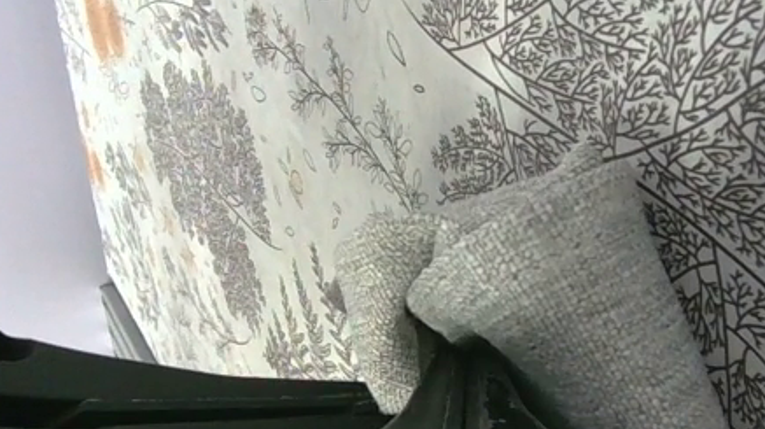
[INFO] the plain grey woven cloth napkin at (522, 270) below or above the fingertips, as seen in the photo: above
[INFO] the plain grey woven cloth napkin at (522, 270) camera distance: 11.4 centimetres
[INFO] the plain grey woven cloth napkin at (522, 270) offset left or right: 0.9 centimetres right
